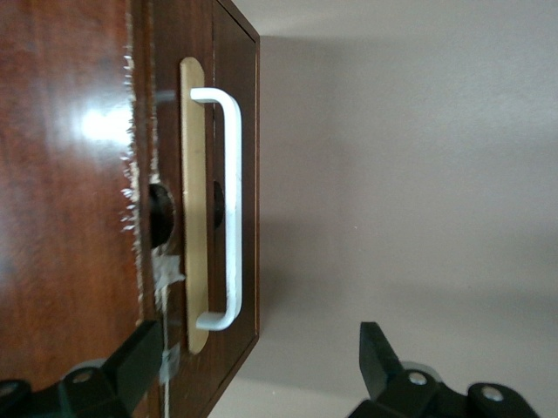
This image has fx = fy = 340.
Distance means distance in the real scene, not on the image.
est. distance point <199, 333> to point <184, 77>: 17.9 cm
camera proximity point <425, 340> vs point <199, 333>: Point <199, 333>
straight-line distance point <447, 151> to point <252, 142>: 19.7 cm
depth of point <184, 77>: 21.6 cm
